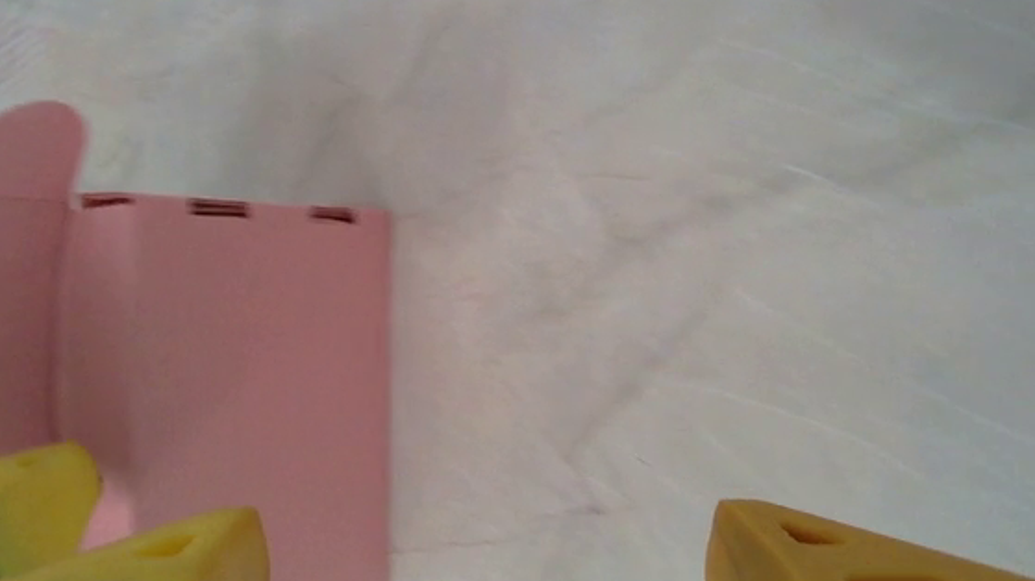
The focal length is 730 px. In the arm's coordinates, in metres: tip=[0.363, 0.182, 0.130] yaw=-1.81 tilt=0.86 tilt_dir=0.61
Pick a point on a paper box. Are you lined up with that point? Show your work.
Paper box: at (230, 380)
Going straight down, the gripper lands at: (795, 430)
Offset right in the image ≈ -0.147 m
Offset up in the image ≈ 0.012 m
Image right, in the arm's axes = (cos(yaw), sin(yaw)) = (cos(-1.81), sin(-1.81)) = (-0.237, -0.972)
Image up, in the arm's axes = (-sin(yaw), cos(yaw)) = (0.972, -0.237)
Move = offset right * image right + offset up * image up = -0.147 * (-0.237, -0.972) + 0.012 * (0.972, -0.237) = (0.047, 0.140) m
Goal = tip + move = (0.363, 0.182) + (0.047, 0.140) = (0.410, 0.322) m
Distance to move = sqrt(0.047^2 + 0.140^2) = 0.148 m
Lined up (within 0.02 m)? 0.148 >= 0.02, so no
